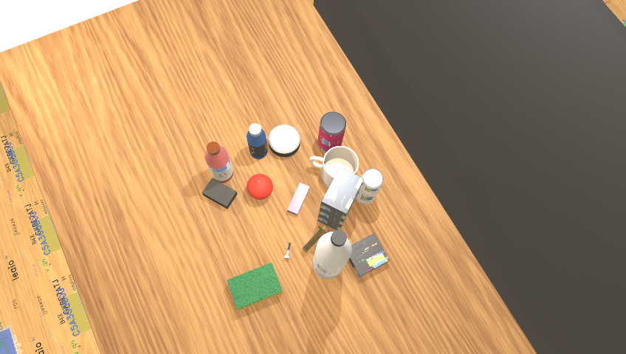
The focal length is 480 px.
Check whether the spot at (276, 58) lies at a greater depth than the bottle at (257, 141).
Answer: yes
distance from camera to the can at (284, 140)? Use a full sentence.
Answer: The distance from the camera to the can at (284, 140) comes out to 4.2 feet.
Measure how far the bottle at (257, 141) and the can at (284, 140) are from each other. Use a full sentence.
Answer: The estimated distance from the can at (284, 140) to the bottle at (257, 141) is 0.3 feet.
Is it the case that the spot at (1, 315) lies farther from the camera than the spot at (264, 143)?
Answer: yes
Can you tell if the spot at (296, 211) is more than 7 feet away from the camera?
Answer: no
Guess how far the spot at (331, 146) is from the lens. Use a full sentence.
Answer: The spot at (331, 146) is at a depth of 4.1 feet.
Does the spot at (358, 257) lie beyond 9.5 feet of the camera?
Answer: no
